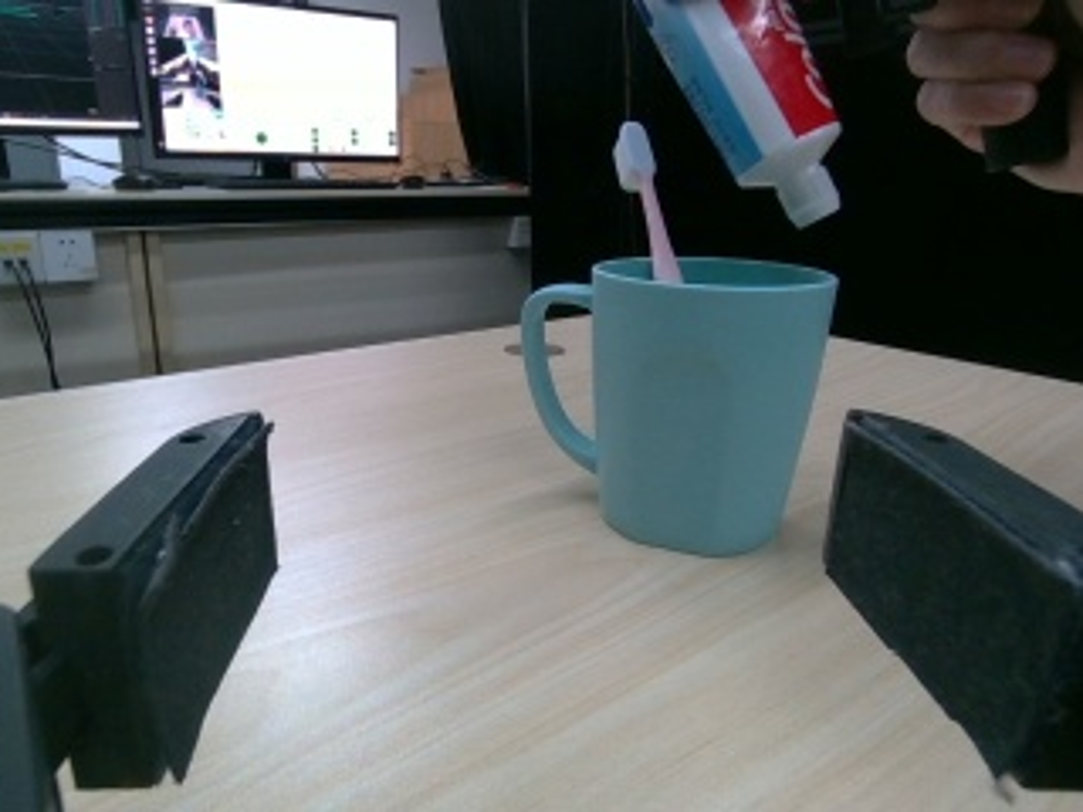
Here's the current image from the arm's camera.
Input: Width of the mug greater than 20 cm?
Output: No
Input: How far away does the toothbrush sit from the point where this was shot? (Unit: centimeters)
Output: 32.1 cm
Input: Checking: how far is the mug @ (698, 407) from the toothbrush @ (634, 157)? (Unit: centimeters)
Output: 13.1 cm
